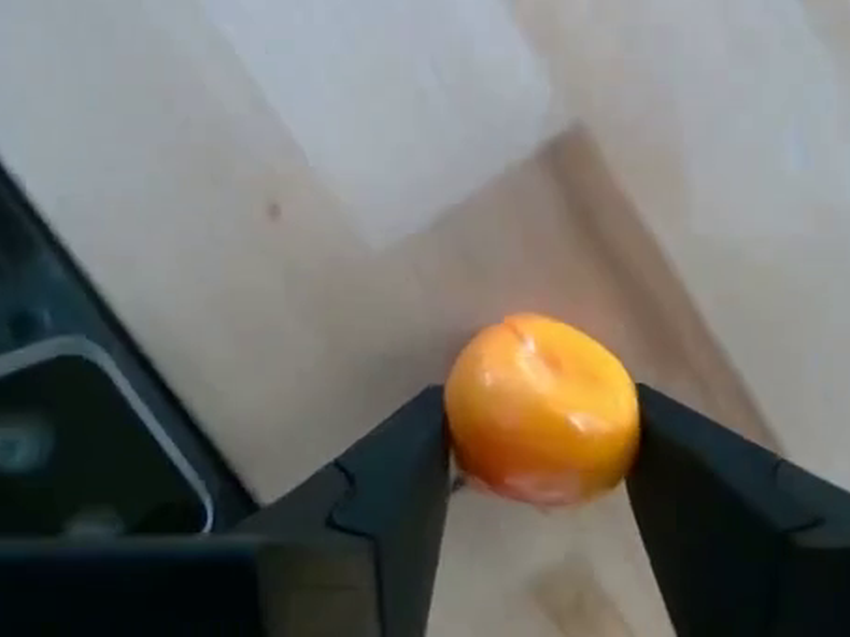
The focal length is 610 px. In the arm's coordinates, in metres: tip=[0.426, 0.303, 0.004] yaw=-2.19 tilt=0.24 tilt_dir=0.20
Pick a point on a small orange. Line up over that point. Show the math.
Small orange: pixel (542, 411)
Spot straight below the gripper: (545, 404)
Error right in the image: about 0.001 m
Error up in the image: about 0.008 m
Image right, in the arm's axes = (cos(yaw), sin(yaw)) = (cos(-2.19), sin(-2.19)) = (-0.580, -0.814)
Image up, in the arm's axes = (-sin(yaw), cos(yaw)) = (0.814, -0.580)
Move = error right * image right + error up * image up = 0.001 * (-0.580, -0.814) + 0.008 * (0.814, -0.580) = (0.006, -0.005) m
New position = tip + move = (0.426, 0.303) + (0.006, -0.005) = (0.432, 0.298) m
Distance to move = sqrt(0.006^2 + (-0.005)^2) = 0.008 m
Lined up before the move (within 0.02 m)? 0.008 < 0.02, so yes
